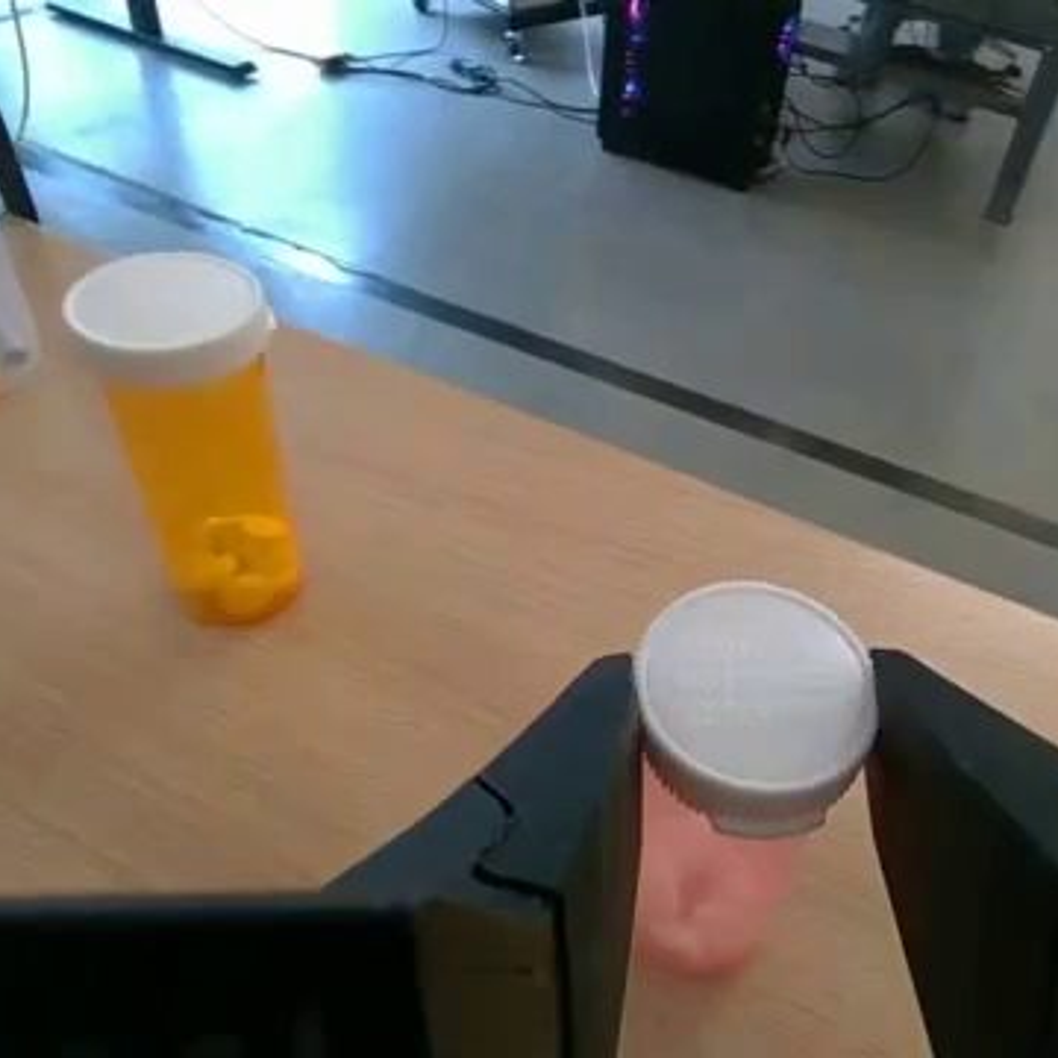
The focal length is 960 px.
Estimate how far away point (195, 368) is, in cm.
13.2
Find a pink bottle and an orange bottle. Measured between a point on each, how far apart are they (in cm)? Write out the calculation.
Pink bottle: pixel (721, 771), depth: about 9.3 cm
Orange bottle: pixel (204, 436), depth: about 14.3 cm
Offset across the image: about 8.4 cm
Depth offset = 14.3 - 9.3 = 5.0 cm
Distance = sqrt(offset across the image^2 + depth offset^2) = sqrt(8.4^2 + 5.0^2) = 9.8 cm
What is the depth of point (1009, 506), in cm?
178.7
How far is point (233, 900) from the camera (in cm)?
3.6
